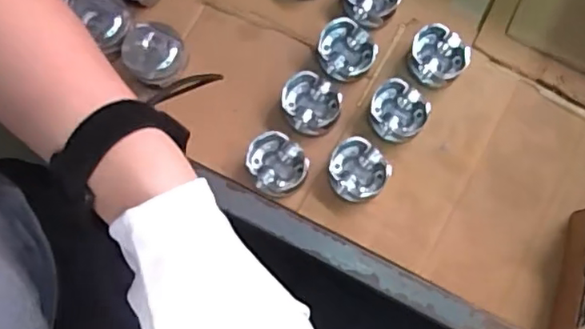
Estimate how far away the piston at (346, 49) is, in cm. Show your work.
Opposite edges: (346, 16), (346, 82)
True size ≈ 9.9 cm
Size in the image = 82 - 16 = 66 px
Focal length ≈ 590 px
Depth = focal length * true size / size in the image = 590 * 9.9 / 66 = 88.5 cm
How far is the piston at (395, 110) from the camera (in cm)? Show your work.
Opposite edges: (413, 86), (380, 138)
True size ≈ 9.3 cm
Size in the image = sqrt((413 - 380)^2 + (138 - 86)^2) = 62 px
Depth = focal length * true size / size in the image = 590 * 9.3 / 62 = 88.5 cm
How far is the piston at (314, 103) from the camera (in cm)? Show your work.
Opposite edges: (311, 71), (311, 137)
True size ≈ 9.7 cm
Size in the image = 137 - 71 = 66 px
Depth = focal length * true size / size in the image = 590 * 9.7 / 66 = 86.7 cm
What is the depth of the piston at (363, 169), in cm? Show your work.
Opposite edges: (359, 136), (359, 203)
True size ≈ 9.7 cm
Size in the image = 203 - 136 = 67 px
Depth = focal length * true size / size in the image = 590 * 9.7 / 67 = 85.4 cm
